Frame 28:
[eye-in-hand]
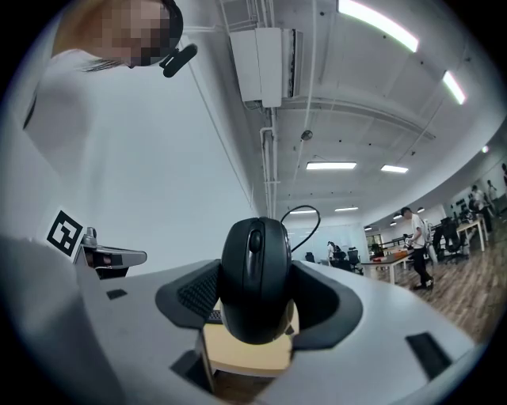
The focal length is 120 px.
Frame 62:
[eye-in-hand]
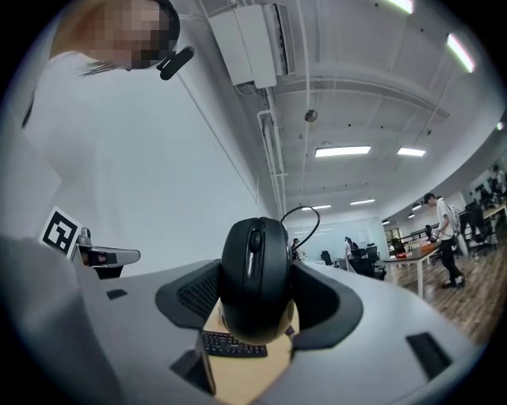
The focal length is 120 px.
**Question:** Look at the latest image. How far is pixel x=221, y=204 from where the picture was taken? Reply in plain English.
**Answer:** Relative to the camera, pixel x=221, y=204 sits at a depth of 1.09 m.

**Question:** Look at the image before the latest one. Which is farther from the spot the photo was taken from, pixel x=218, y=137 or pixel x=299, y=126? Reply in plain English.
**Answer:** Of pixel x=218, y=137 and pixel x=299, y=126, the camera is farther from pixel x=299, y=126.

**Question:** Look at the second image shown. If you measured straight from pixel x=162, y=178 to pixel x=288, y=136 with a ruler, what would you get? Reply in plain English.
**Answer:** A string stretched from pixel x=162, y=178 to pixel x=288, y=136 would measure 2.75 m.

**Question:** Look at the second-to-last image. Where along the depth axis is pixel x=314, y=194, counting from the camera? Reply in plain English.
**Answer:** The depth at pixel x=314, y=194 is 5.15 m.

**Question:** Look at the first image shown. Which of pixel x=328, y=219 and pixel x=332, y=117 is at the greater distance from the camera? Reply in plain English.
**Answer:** Depth comparison of pixel x=328, y=219 and pixel x=332, y=117: the farther is pixel x=328, y=219.

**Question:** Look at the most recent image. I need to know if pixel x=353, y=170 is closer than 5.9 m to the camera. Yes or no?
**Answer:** yes

